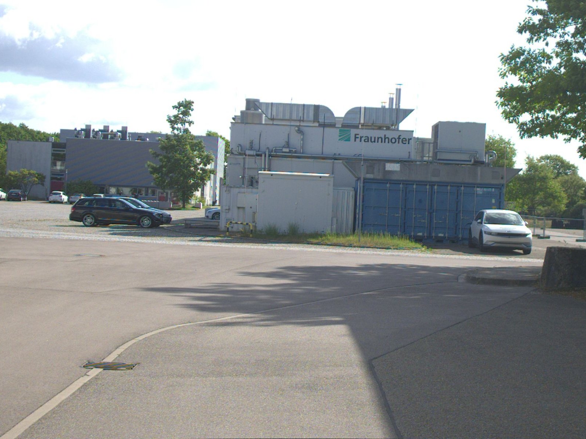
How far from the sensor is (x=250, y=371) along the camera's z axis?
38.6 ft

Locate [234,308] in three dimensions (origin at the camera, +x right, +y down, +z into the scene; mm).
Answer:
(-844, 1292, 18274)

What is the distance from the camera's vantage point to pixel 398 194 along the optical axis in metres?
52.4

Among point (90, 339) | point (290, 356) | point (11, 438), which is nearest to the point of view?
point (11, 438)

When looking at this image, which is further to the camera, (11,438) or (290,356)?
(290,356)

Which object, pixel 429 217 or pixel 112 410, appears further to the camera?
pixel 429 217

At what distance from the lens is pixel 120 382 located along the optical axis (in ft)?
36.3

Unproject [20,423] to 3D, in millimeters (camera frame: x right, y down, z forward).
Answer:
(-1906, 1422, 8774)

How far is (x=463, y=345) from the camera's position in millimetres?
13721

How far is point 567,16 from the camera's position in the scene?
113 feet

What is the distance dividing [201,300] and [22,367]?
7.69 metres

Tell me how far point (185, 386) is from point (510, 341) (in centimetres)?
476

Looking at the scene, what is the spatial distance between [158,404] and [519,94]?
2563 cm

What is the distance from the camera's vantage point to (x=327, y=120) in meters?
64.8

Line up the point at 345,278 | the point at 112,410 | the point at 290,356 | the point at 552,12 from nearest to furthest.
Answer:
the point at 112,410 → the point at 290,356 → the point at 345,278 → the point at 552,12

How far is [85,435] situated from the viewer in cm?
848

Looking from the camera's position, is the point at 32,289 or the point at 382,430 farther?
the point at 32,289

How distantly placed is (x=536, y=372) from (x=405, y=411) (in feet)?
8.95

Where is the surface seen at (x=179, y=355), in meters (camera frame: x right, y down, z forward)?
(-1.17, 1.39, 12.90)

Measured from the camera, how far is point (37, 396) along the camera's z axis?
32.8 ft

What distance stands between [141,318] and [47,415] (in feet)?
23.0

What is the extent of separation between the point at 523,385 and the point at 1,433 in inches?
181

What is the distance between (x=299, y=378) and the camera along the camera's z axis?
36.9 ft
